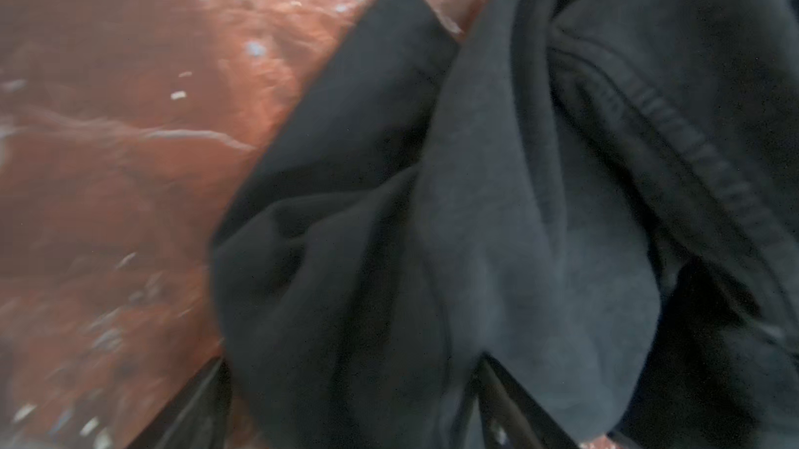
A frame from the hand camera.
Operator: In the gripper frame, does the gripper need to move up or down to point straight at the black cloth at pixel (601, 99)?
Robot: up
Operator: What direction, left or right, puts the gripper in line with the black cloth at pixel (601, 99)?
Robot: right
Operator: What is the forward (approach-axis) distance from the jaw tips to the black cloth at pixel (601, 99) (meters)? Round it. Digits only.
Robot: 0.04
